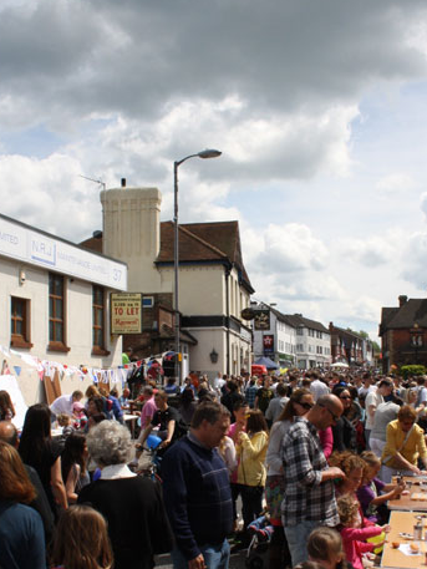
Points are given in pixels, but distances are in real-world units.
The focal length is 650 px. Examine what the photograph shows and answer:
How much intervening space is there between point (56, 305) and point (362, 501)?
1742 centimetres

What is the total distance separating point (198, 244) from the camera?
46.2 meters

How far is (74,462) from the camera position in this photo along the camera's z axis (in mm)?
6025

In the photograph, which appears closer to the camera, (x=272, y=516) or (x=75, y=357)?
(x=272, y=516)

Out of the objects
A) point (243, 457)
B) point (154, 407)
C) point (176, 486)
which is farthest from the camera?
point (154, 407)

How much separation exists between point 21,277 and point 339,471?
16.8 m

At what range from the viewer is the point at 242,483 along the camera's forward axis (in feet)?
27.2

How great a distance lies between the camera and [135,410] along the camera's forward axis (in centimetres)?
2166

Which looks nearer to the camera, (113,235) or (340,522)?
(340,522)

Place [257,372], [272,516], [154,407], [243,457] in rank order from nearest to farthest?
[272,516]
[243,457]
[154,407]
[257,372]

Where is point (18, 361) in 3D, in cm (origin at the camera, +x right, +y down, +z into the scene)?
(-567, 225, 1912)

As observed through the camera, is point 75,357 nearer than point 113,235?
Yes

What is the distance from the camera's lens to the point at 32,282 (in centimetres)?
2125

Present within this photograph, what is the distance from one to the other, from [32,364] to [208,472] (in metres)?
15.1

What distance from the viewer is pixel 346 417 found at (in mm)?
10399

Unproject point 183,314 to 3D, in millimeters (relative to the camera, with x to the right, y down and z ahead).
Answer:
(-2073, 2094, 45460)

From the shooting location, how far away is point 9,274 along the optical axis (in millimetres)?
19989

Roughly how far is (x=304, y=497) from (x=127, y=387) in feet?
68.2

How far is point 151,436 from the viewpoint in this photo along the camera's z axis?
10248 millimetres

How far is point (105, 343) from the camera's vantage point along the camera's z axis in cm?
2609

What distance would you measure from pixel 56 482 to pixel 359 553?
2.71m

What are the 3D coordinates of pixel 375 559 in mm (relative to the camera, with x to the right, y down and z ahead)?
(1530, 2604, 6040)

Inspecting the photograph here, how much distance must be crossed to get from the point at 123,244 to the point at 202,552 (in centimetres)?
3990
